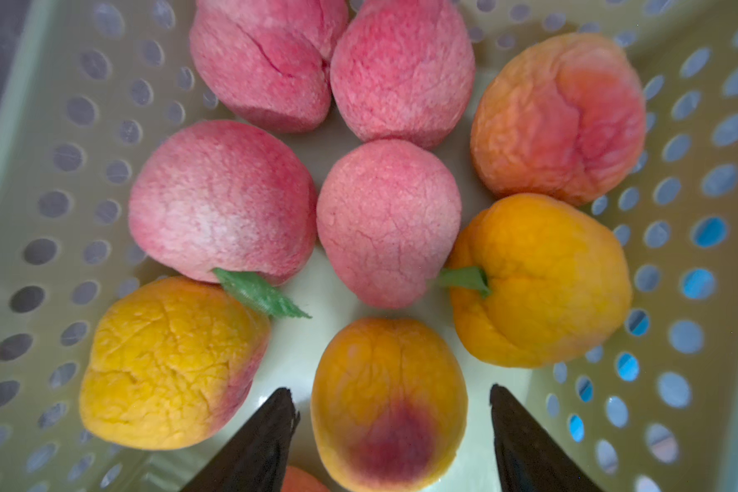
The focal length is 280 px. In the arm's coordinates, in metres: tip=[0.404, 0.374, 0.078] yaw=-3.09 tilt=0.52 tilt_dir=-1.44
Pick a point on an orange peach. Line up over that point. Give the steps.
Orange peach: at (384, 359)
Going straight down, the gripper lands at: (392, 403)
Error right in the image ≈ -0.003 m
Error up in the image ≈ 0.011 m
Image right, in the arm's axes = (cos(yaw), sin(yaw)) = (cos(-3.09), sin(-3.09)) = (-0.999, -0.052)
Image up, in the arm's axes = (-sin(yaw), cos(yaw)) = (0.052, -0.999)
Move = error right · image right + error up · image up = -0.003 · (-0.999, -0.052) + 0.011 · (0.052, -0.999) = (0.004, -0.011) m
Goal = tip + move = (0.404, 0.374) + (0.004, -0.011) = (0.408, 0.363) m
Distance to move = √(0.004² + (-0.011)²) = 0.012 m
Lined up before moving (within 0.02 m)? 0.012 < 0.02, so yes
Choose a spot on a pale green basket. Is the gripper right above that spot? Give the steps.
Pale green basket: at (691, 216)
Going straight down, the gripper lands at: (392, 403)
Error right in the image ≈ 0.092 m
Error up in the image ≈ 0.057 m
Image right, in the arm's axes = (cos(yaw), sin(yaw)) = (cos(-3.09), sin(-3.09)) = (-0.999, -0.052)
Image up, in the arm's axes = (-sin(yaw), cos(yaw)) = (0.052, -0.999)
Move = error right · image right + error up · image up = 0.092 · (-0.999, -0.052) + 0.057 · (0.052, -0.999) = (-0.089, -0.062) m
Goal = tip + move = (0.404, 0.374) + (-0.089, -0.062) = (0.315, 0.312) m
Distance to move = √((-0.089)² + (-0.062)²) = 0.108 m
Lined up (within 0.02 m)? 0.108 ≥ 0.02, so no
